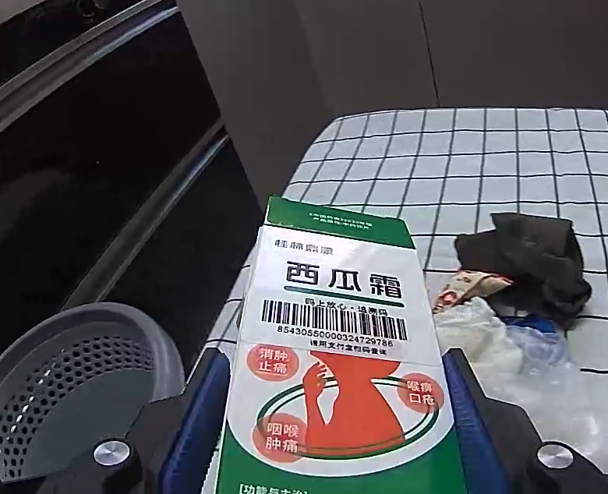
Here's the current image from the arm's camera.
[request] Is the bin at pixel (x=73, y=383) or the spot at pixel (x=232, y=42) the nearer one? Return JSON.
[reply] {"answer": "bin at pixel (x=73, y=383)"}
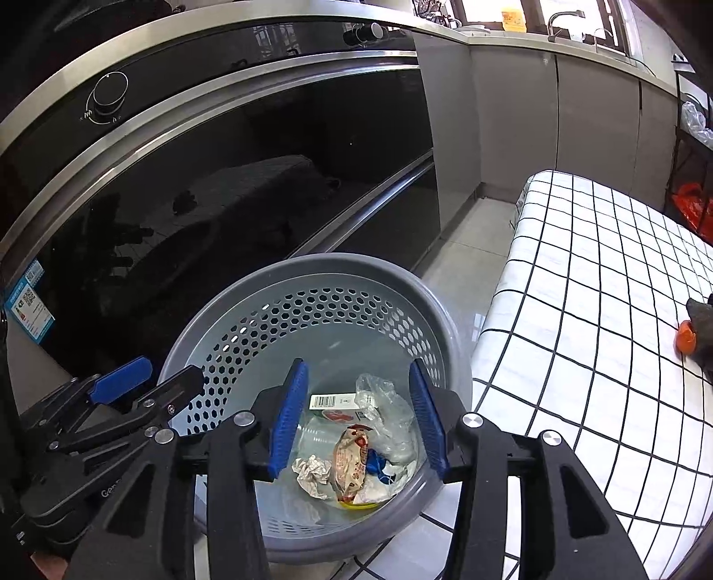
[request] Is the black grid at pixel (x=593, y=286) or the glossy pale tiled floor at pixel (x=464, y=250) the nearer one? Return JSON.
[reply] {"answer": "black grid"}
